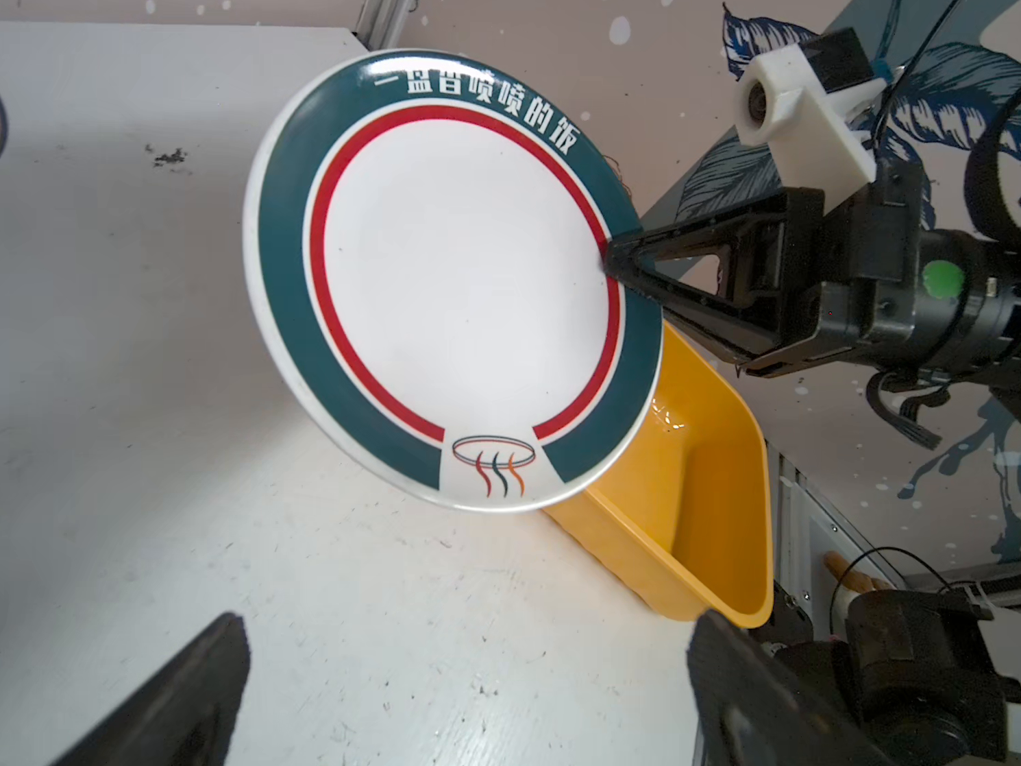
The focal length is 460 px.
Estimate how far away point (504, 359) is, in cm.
20.2
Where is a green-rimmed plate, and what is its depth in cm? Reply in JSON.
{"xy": [463, 350], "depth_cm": 19.2}
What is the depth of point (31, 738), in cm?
18.0
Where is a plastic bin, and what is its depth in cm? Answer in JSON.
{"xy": [673, 516], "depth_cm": 44.4}
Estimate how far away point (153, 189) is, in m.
0.330
